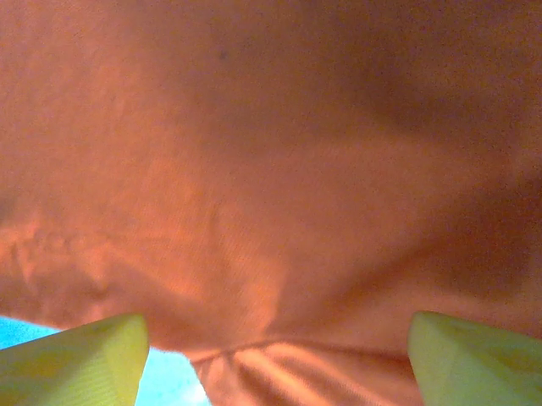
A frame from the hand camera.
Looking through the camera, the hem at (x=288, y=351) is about 6.4 inches away.
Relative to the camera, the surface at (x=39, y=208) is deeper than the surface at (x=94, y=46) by 3.1 inches.
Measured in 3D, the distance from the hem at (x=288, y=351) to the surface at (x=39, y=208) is 7.7 inches.
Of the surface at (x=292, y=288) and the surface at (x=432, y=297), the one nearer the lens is the surface at (x=432, y=297).
